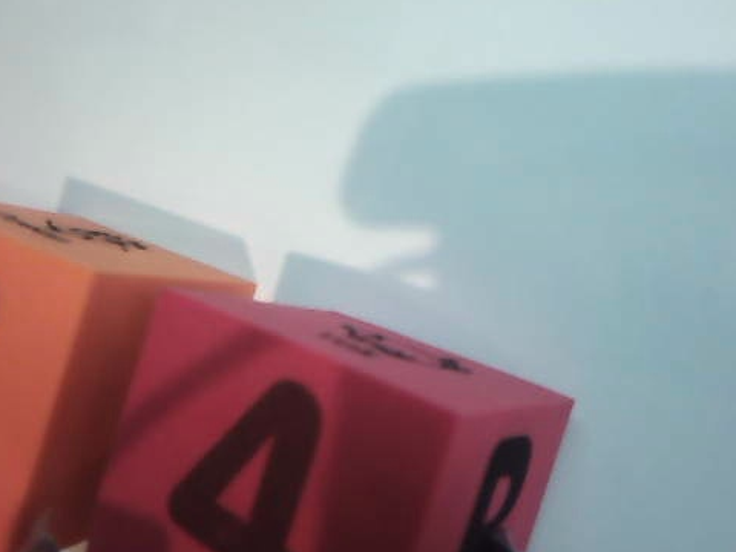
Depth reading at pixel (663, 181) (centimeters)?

Roughly 12.2 centimeters

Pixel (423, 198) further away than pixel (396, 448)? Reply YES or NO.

YES

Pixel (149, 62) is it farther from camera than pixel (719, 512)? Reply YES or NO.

YES

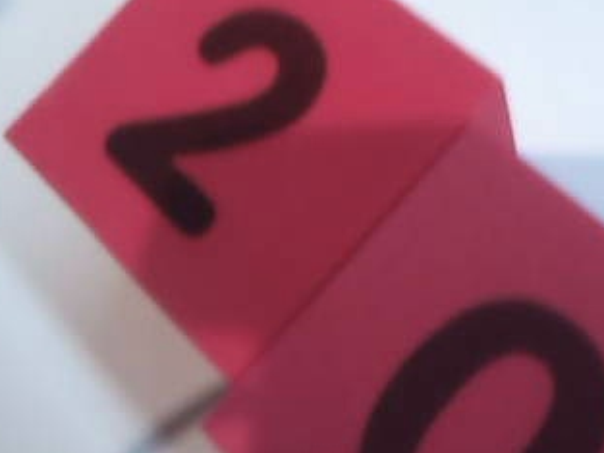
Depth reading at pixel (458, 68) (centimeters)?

Roughly 10.7 centimeters

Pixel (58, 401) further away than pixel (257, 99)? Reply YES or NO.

YES

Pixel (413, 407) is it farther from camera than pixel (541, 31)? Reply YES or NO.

NO

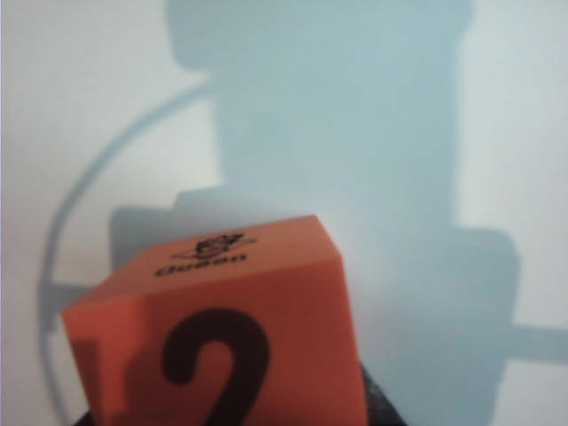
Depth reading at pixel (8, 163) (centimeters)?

Roughly 13.2 centimeters

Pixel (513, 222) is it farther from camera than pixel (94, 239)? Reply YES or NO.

NO

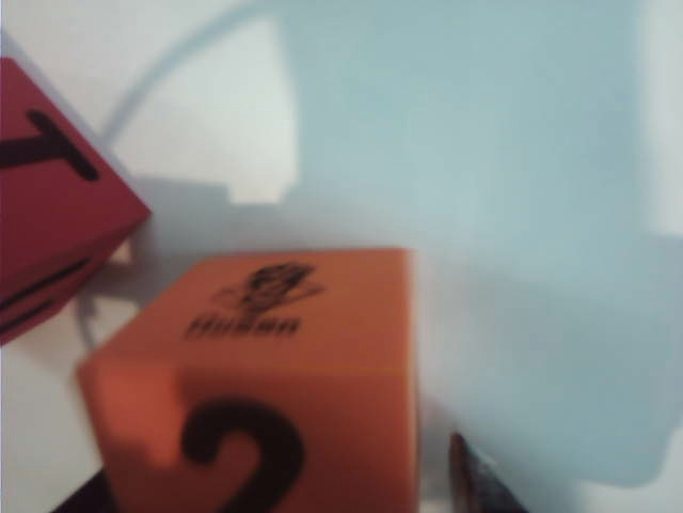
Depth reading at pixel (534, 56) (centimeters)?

Roughly 9.0 centimeters

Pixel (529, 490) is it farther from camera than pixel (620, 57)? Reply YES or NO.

YES

